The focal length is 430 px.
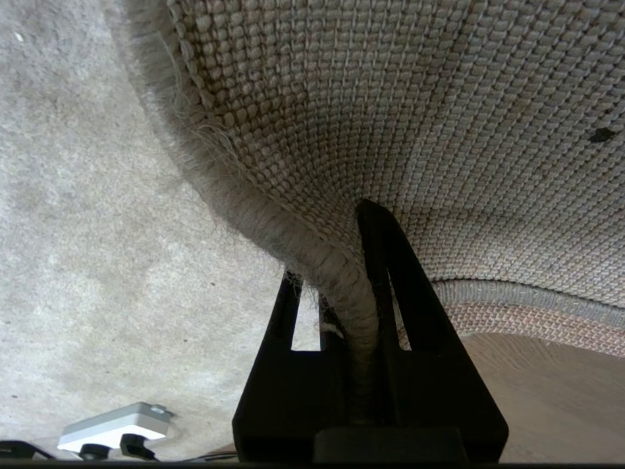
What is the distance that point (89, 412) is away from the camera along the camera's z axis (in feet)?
1.890

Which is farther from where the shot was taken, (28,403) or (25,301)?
(28,403)

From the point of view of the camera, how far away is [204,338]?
41.6 centimetres

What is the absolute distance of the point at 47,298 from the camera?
364mm

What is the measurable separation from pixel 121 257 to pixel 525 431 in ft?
1.893

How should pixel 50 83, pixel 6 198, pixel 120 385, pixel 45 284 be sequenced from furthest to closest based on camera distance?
pixel 120 385
pixel 45 284
pixel 6 198
pixel 50 83

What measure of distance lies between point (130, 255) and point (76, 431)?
0.425m

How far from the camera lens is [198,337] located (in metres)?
0.416

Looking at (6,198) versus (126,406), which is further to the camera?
(126,406)

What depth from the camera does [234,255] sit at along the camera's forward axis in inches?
12.51

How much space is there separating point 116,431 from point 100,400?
0.050 metres

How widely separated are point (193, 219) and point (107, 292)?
130 mm

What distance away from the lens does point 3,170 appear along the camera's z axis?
0.251 meters

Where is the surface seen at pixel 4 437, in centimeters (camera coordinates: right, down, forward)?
(-48.3, 31.8, 66.2)

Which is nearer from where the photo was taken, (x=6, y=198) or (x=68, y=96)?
(x=68, y=96)

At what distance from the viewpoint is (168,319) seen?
1.278 ft

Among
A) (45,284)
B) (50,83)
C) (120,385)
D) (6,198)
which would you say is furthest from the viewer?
(120,385)

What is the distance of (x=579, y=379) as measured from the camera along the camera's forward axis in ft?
1.519

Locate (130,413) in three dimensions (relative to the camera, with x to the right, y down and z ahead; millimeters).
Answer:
(-236, 233, 550)

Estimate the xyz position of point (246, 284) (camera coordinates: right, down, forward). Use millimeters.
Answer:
(-53, 40, 346)

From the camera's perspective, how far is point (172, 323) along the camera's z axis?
15.50 inches

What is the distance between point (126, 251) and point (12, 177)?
87mm

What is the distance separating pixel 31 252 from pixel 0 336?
0.167m
